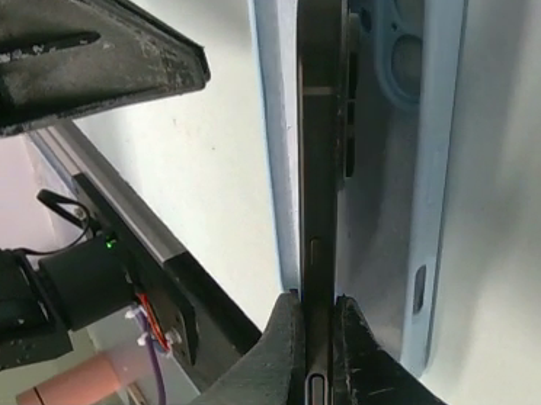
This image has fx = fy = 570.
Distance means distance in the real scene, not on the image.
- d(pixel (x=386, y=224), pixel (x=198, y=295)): 23.6 centimetres
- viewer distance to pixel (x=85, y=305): 43.7 centimetres
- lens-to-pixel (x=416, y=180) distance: 15.0 centimetres
